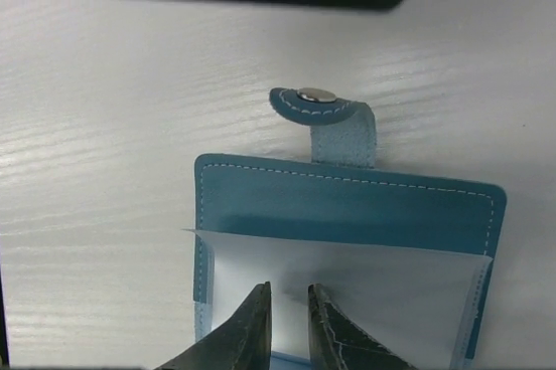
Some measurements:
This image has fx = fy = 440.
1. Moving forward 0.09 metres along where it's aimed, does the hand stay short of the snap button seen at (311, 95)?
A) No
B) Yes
A)
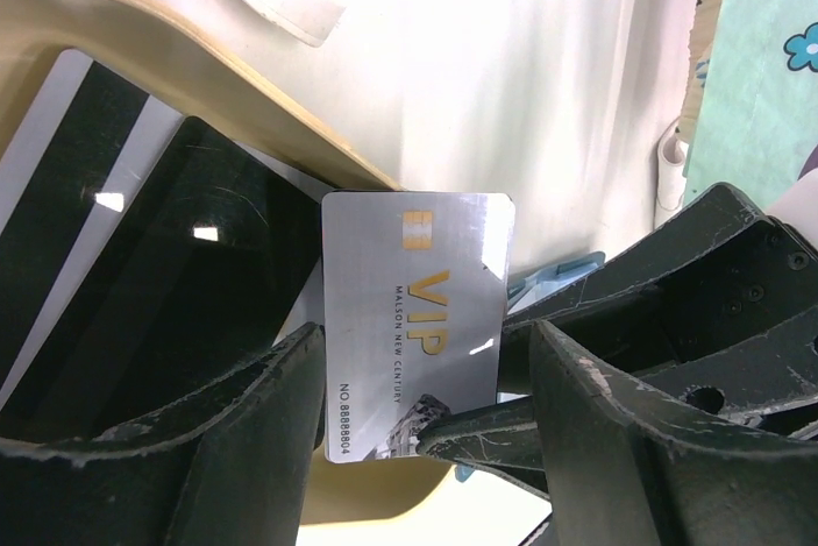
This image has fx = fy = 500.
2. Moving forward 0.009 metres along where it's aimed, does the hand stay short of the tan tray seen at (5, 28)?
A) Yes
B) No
A)
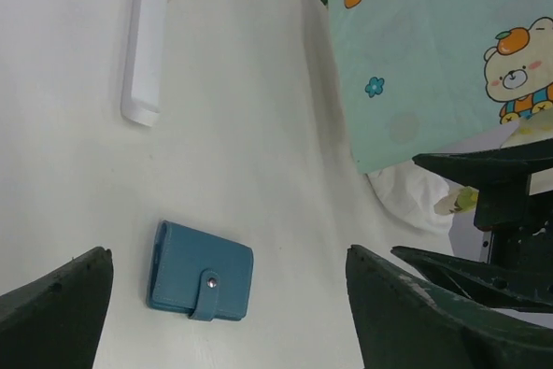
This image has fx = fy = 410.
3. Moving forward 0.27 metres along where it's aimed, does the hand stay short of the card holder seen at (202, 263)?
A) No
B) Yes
A)
